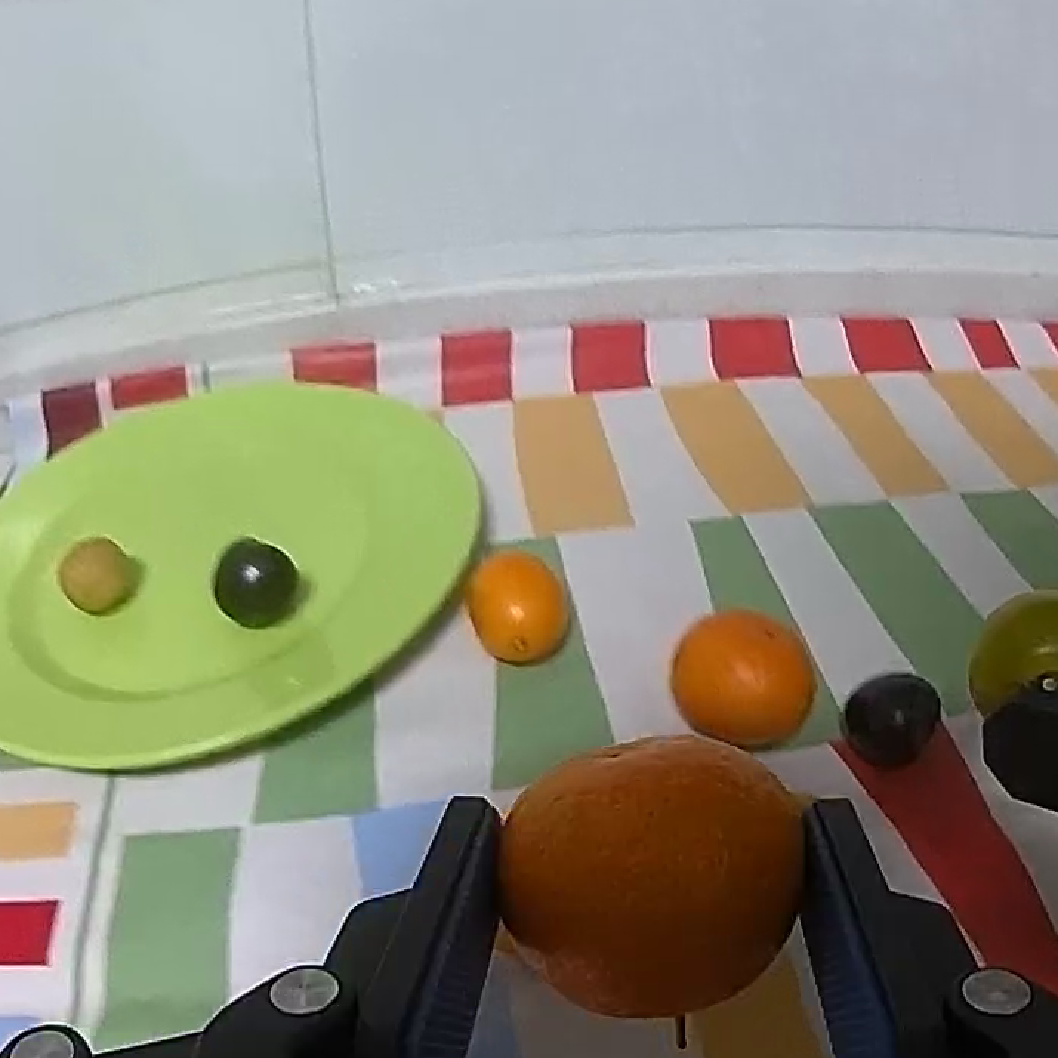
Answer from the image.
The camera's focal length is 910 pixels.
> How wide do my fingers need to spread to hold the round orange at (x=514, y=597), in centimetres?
around 3.0 centimeters
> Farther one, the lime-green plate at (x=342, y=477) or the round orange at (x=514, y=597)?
the lime-green plate
